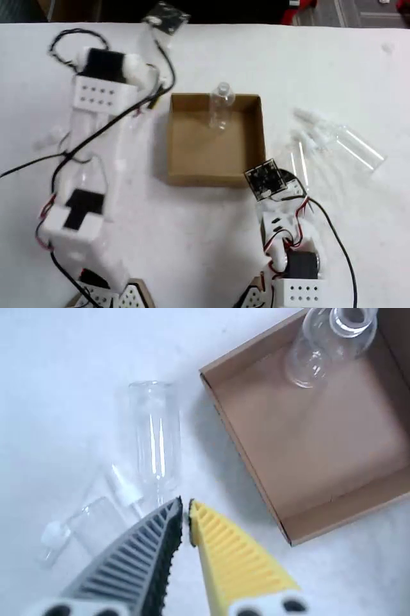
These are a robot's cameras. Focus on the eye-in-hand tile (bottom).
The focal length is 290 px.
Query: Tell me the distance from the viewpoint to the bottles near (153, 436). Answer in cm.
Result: Close to 29.0 centimetres.
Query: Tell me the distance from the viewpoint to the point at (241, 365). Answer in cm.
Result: Close to 25.6 centimetres.
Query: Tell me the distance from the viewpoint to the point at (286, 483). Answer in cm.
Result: Close to 27.4 centimetres.
